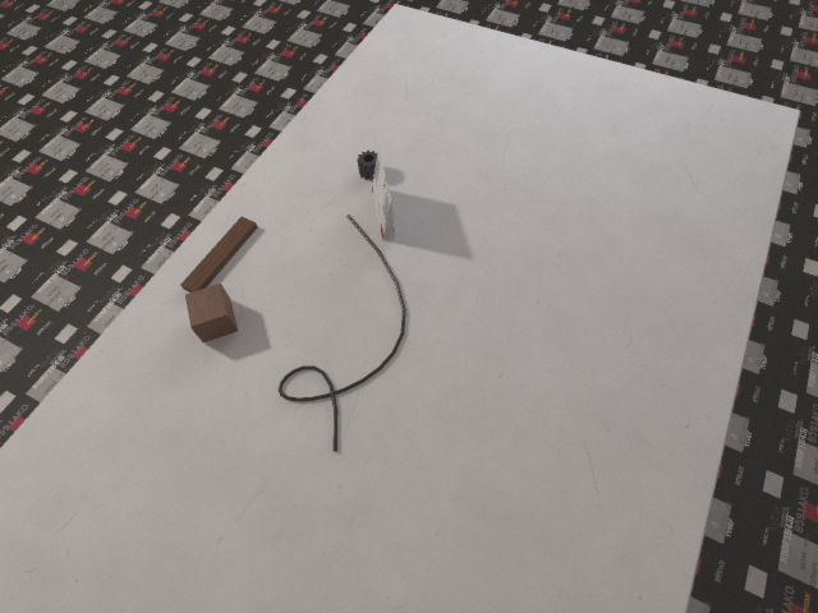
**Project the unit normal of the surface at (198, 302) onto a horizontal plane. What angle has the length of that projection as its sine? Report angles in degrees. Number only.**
0

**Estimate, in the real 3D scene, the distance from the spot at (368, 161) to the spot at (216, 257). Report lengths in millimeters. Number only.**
213

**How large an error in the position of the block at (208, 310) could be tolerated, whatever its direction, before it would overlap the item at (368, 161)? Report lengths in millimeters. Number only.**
217

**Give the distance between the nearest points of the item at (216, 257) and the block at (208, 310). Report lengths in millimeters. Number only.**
17

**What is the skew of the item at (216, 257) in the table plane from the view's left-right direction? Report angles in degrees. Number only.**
61

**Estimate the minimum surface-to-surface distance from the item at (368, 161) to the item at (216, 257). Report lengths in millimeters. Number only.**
138

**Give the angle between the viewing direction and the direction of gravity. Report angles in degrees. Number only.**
30

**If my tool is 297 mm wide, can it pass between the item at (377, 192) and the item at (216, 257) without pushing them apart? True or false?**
false

